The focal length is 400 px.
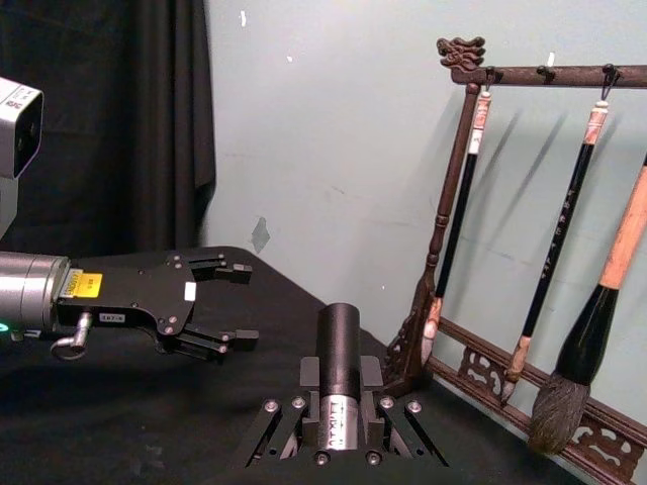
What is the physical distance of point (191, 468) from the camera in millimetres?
321

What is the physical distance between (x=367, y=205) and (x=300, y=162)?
0.177 m

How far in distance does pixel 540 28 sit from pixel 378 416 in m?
0.383

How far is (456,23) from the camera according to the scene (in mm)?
424

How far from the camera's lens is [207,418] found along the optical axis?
14.70 inches

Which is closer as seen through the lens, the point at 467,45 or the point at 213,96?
the point at 467,45

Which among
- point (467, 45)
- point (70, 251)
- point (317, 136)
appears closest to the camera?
point (467, 45)

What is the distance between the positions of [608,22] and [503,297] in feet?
0.831

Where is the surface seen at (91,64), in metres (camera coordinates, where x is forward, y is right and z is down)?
(0.804, -0.468, -0.365)

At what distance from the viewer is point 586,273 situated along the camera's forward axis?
1.125ft

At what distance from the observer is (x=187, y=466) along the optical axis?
32.3cm

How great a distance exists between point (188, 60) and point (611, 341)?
3.006ft

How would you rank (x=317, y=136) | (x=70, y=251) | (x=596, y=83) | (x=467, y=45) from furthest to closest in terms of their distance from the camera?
(x=70, y=251) → (x=317, y=136) → (x=467, y=45) → (x=596, y=83)

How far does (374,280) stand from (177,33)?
0.717 m

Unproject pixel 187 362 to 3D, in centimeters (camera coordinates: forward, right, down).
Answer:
(44.9, -15.1, 13.5)

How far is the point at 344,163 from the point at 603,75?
357 mm

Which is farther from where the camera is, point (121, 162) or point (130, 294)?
point (121, 162)

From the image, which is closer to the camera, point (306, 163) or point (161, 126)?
point (306, 163)

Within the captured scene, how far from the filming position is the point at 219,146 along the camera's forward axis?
3.017 feet

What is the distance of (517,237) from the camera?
390mm

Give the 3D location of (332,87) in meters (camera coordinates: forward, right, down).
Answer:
(0.594, 0.017, -0.233)

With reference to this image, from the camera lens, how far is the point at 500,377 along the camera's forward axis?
348 millimetres

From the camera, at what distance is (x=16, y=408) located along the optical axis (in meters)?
0.357
